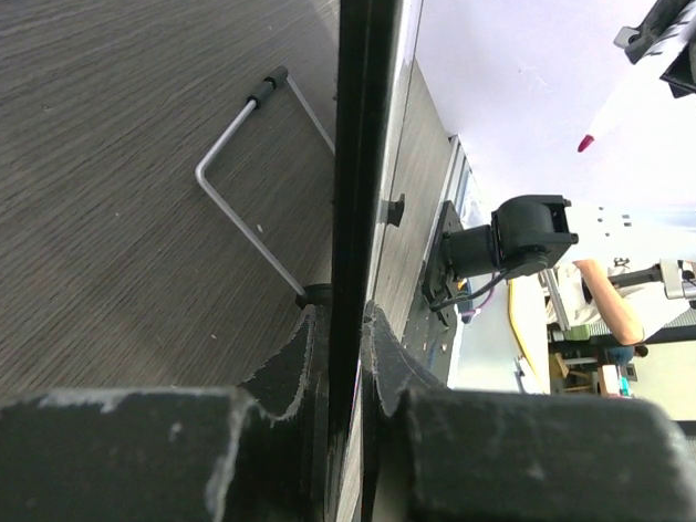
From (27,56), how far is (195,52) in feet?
0.338

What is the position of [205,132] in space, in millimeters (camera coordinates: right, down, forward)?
(-85, -77, 259)

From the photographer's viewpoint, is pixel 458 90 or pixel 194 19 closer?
pixel 194 19

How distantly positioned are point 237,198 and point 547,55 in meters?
0.589

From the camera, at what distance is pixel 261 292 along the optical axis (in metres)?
0.272

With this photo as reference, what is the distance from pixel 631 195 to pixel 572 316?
721 millimetres

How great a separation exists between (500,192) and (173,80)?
719mm

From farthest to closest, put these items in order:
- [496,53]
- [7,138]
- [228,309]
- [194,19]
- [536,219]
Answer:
[496,53] → [536,219] → [194,19] → [228,309] → [7,138]

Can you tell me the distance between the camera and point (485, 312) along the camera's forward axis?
0.695 m

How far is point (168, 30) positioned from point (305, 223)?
0.492ft

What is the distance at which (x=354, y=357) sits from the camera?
0.095 metres

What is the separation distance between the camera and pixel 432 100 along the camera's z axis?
69.7cm

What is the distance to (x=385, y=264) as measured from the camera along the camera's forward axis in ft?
1.393

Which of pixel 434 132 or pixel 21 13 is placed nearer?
pixel 21 13

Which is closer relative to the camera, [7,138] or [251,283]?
[7,138]

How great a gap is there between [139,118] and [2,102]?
0.061m

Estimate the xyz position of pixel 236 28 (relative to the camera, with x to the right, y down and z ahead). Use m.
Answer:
(-0.079, -0.164, 0.305)

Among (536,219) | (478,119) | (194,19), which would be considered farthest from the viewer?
(478,119)

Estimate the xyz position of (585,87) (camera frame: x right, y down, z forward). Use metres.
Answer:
(0.365, -0.266, 0.659)

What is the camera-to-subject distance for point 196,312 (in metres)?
0.227

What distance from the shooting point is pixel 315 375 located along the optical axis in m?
0.087

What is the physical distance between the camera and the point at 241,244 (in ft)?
0.871

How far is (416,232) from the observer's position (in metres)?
0.514
